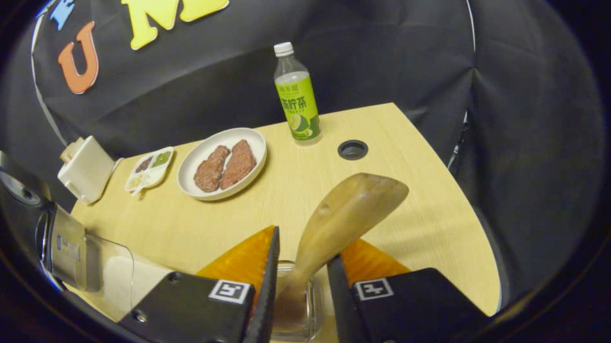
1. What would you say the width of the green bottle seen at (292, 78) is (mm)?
approx. 59 mm
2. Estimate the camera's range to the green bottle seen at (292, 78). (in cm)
approx. 32.7 cm
